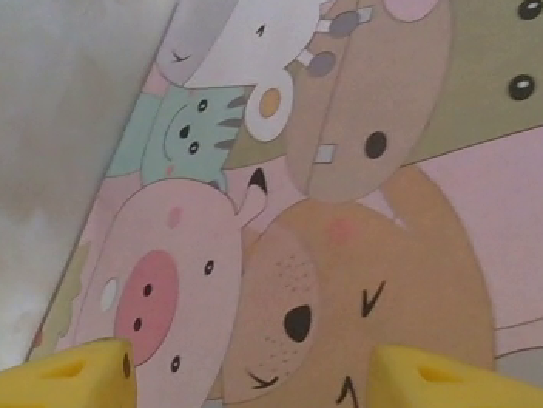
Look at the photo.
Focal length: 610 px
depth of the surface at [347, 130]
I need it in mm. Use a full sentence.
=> From the lens, the surface at [347, 130] is about 140 mm away.
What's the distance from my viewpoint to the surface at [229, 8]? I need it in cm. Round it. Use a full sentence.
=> The camera sees the surface at [229, 8] at a depth of 18 cm.
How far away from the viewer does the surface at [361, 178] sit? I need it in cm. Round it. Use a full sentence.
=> The surface at [361, 178] appears at a camera distance of 13 cm.
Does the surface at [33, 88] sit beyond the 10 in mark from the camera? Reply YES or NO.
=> NO
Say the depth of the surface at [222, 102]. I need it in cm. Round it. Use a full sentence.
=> The range from the camera to the surface at [222, 102] is 17 cm.
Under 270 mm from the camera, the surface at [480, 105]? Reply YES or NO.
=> YES
